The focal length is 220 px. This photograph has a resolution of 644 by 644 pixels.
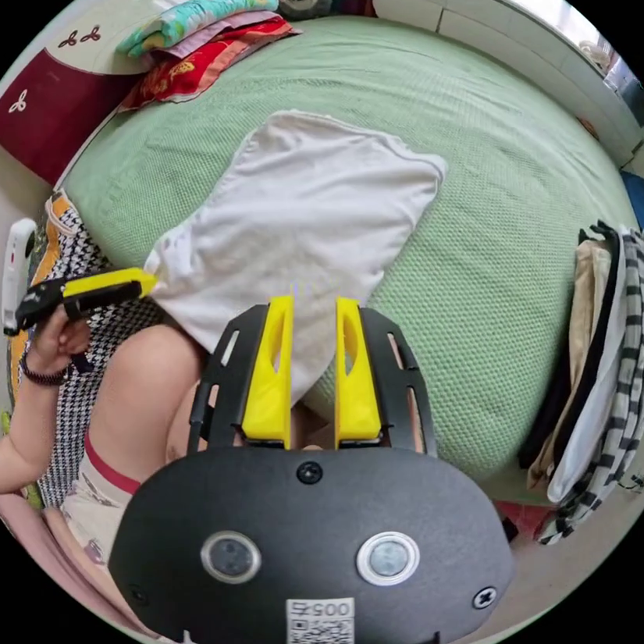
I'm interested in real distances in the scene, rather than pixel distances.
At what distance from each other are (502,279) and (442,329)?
0.374 feet

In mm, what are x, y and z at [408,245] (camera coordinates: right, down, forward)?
(105, -91, 241)

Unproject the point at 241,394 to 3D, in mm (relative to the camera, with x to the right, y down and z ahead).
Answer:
(-28, 25, 70)

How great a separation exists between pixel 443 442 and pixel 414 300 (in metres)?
0.175

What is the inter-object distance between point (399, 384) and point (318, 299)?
0.578 feet

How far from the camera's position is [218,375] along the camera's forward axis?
7.6 cm

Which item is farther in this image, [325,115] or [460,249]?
[325,115]

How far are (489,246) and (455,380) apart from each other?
17.9 centimetres

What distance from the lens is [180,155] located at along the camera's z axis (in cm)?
28.6

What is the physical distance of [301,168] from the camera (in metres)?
0.259

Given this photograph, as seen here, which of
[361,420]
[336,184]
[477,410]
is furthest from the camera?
[336,184]

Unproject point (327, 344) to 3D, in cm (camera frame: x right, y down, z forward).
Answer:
(0.6, 2.5, 23.9)

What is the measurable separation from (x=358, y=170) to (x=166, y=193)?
33.3 cm

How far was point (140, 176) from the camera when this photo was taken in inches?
11.86

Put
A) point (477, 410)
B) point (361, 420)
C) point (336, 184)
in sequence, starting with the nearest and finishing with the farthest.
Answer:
point (361, 420) < point (477, 410) < point (336, 184)

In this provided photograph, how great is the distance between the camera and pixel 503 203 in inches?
9.07

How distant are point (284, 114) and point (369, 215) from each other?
23.5 centimetres

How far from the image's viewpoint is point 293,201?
248 millimetres

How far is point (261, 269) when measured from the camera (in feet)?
0.823

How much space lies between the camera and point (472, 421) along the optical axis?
0.209 metres

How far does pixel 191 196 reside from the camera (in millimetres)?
277

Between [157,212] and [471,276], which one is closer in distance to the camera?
[471,276]

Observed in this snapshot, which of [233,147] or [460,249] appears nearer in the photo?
[460,249]
